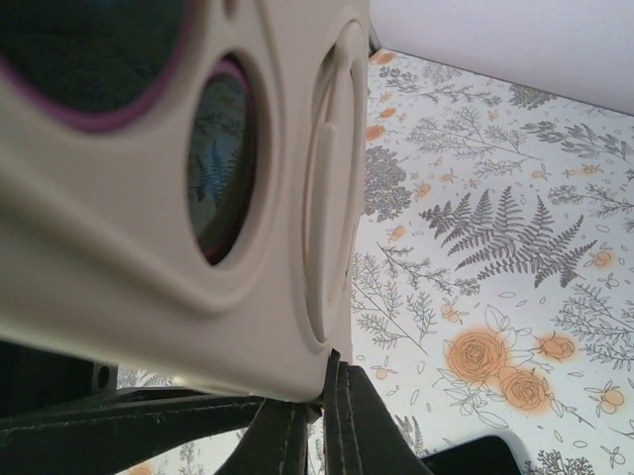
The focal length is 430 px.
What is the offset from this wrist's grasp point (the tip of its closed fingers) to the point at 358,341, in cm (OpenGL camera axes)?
(3.6, -5.9, -28.8)

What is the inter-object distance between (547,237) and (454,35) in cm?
30.9

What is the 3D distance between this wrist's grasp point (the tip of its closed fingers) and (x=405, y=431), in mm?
259

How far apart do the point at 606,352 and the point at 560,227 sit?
0.113m

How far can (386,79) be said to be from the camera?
624 millimetres

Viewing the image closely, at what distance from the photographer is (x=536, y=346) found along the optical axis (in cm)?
31.2

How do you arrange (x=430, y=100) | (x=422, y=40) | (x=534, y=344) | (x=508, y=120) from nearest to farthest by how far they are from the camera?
(x=534, y=344) < (x=508, y=120) < (x=430, y=100) < (x=422, y=40)

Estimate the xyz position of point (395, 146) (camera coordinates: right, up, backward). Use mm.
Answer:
(97, 111, -525)

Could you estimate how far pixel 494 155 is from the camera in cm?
44.1

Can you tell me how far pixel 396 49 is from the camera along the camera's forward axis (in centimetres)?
67.0

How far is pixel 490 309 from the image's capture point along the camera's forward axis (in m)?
0.346

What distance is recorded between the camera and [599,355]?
0.289 metres

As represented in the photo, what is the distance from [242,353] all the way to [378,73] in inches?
25.49

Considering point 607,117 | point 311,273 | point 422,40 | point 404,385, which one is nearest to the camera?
point 311,273

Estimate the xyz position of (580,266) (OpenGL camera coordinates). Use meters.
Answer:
(0.206, -0.023, -0.332)

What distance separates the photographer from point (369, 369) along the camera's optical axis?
0.364m

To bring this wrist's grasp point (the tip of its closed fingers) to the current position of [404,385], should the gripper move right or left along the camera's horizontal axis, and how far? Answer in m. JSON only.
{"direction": "right", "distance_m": 0.069}

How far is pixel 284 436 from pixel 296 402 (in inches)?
0.60

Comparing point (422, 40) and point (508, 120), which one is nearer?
point (508, 120)

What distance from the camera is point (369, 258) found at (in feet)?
1.433

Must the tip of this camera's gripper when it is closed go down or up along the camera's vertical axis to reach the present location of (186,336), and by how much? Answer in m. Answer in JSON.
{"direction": "up", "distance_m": 0.021}

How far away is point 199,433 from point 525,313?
294 mm

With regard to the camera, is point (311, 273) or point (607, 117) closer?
point (311, 273)

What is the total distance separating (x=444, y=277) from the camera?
1.259ft

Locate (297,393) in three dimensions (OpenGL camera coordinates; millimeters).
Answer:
(-4, -30, -81)

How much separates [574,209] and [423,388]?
0.656ft

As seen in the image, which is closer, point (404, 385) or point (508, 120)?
point (404, 385)
